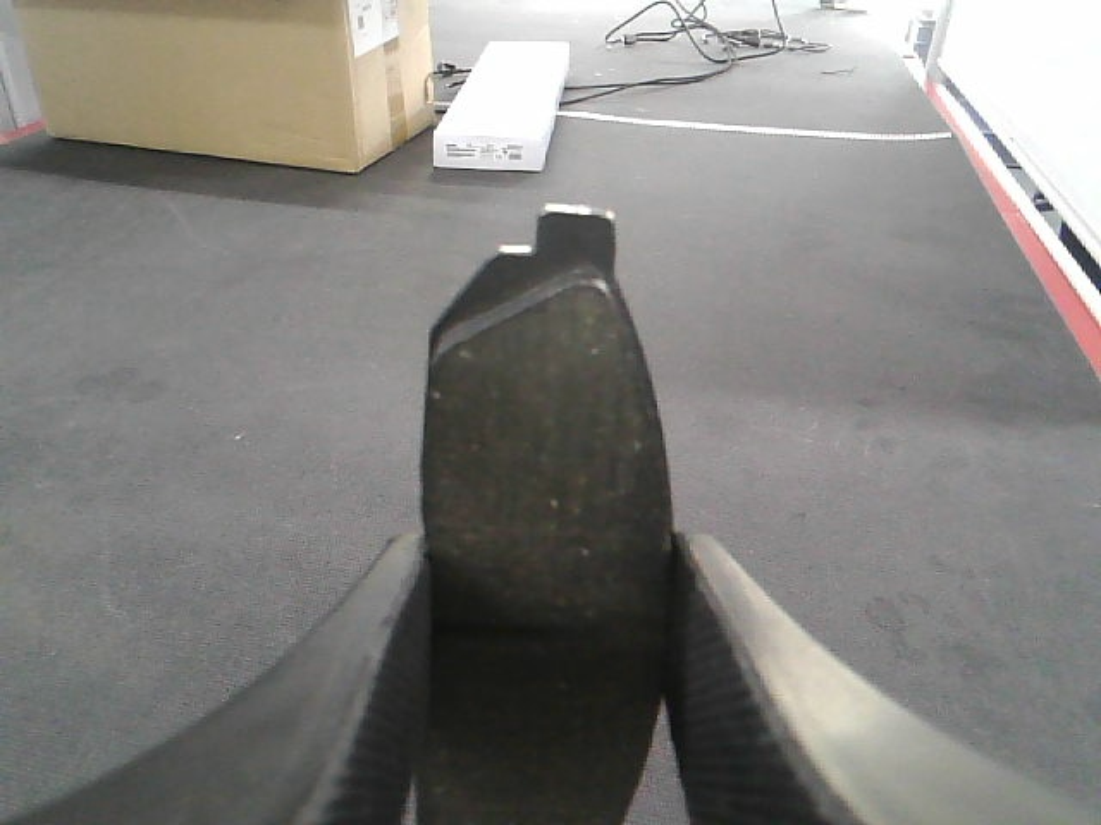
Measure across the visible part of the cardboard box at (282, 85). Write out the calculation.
True span ≈ 48.9 cm
Edge pixels: (38, 85), (425, 85)
Span in pixels = 425 - 38 = 387 px
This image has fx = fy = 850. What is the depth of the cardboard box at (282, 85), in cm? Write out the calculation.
Depth = focal length × true span / span in pixels = 850 × 48.9 / 387 = 107.4 cm
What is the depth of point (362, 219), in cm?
92.1
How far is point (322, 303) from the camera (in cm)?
75.1
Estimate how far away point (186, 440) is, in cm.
57.3
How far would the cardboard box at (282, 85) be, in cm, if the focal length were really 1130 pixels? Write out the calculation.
Depth = focal length × true span / span in pixels = 1130 × 48.9 / 387 = 142.8 cm
